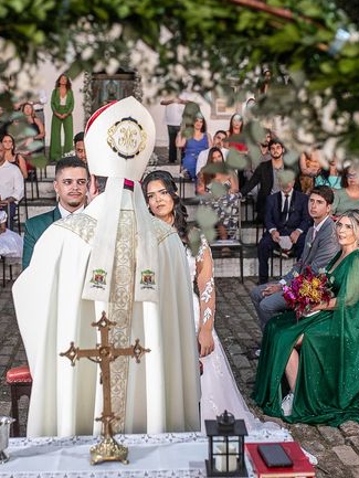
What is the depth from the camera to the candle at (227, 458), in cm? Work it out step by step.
Edges: (229, 441), (229, 472)
Physical span parallel to the image plane ≈ 13.4 cm
Span in pixels = 472 - 441 = 31 px
Focal length ≈ 750 px
Depth = focal length · physical span / span in pixels = 750 · 13.4 / 31 = 324.2 cm
